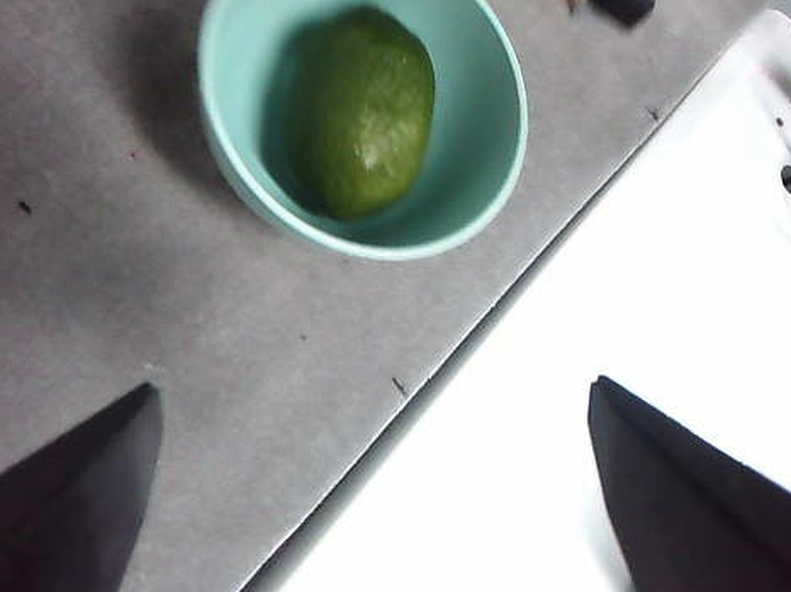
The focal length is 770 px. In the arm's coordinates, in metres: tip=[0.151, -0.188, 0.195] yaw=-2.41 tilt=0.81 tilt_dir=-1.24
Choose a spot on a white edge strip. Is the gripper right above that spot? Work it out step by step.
White edge strip: pixel (501, 489)
Spot straight below the gripper: (192, 467)
Offset right in the image ≈ 0.131 m
Offset up in the image ≈ -0.006 m
Image right, in the arm's axes = (cos(yaw), sin(yaw)) = (cos(-2.41), sin(-2.41)) = (-0.744, -0.668)
Image up, in the arm's axes = (-sin(yaw), cos(yaw)) = (0.668, -0.744)
Move = offset right · image right + offset up · image up = 0.131 · (-0.744, -0.668) + (-0.006) · (0.668, -0.744) = (-0.101, -0.083) m
New position = tip + move = (0.151, -0.188) + (-0.101, -0.083) = (0.050, -0.271) m
Length of the move = √((-0.101)² + (-0.083)²) = 0.131 m
Lined up (within 0.02 m)? 0.131 ≥ 0.02, so no
